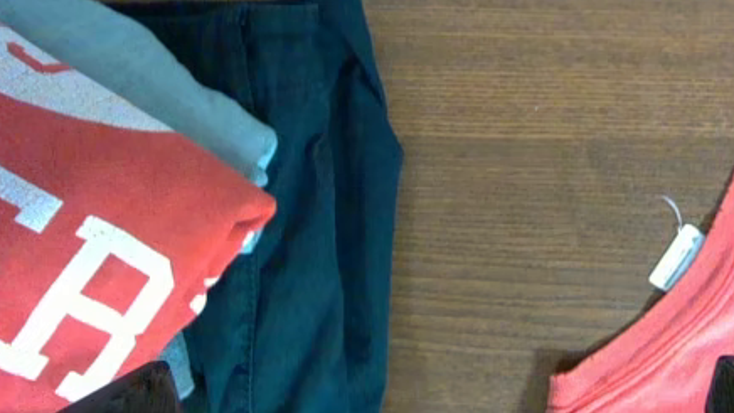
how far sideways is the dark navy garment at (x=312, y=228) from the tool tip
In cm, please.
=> Left by 5.8 centimeters.
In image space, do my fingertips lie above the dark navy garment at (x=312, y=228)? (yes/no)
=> No.
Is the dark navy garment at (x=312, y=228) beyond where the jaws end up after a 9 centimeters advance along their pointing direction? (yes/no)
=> Yes.
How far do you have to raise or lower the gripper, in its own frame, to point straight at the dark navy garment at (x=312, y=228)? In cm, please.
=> Down by 4.4 centimeters.
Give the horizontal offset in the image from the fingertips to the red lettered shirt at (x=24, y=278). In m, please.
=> Left by 0.124 meters.
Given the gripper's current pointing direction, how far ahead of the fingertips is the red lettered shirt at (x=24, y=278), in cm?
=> Approx. 6.0 centimeters.
